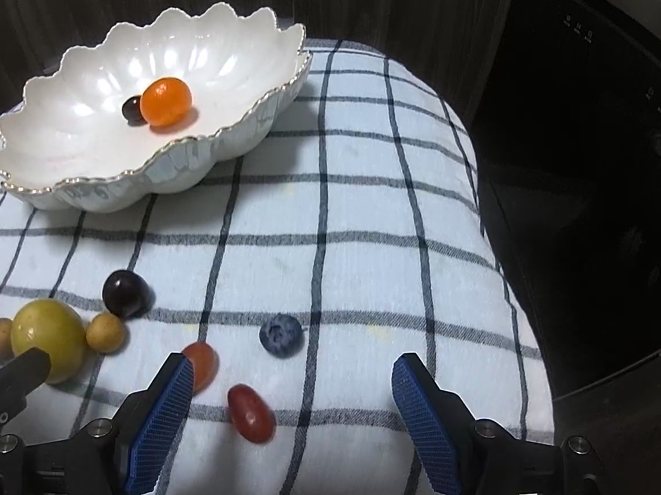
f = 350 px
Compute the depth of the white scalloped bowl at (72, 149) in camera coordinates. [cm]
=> It's 26.5 cm away.
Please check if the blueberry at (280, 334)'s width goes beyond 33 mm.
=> no
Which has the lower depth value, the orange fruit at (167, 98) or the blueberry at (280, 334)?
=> The blueberry is closer to the camera.
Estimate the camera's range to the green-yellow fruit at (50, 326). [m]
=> It's about 0.145 m away.
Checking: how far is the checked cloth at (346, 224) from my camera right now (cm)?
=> Estimated at 21.4 cm.
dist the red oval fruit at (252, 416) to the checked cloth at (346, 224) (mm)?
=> The distance is about 126 mm.
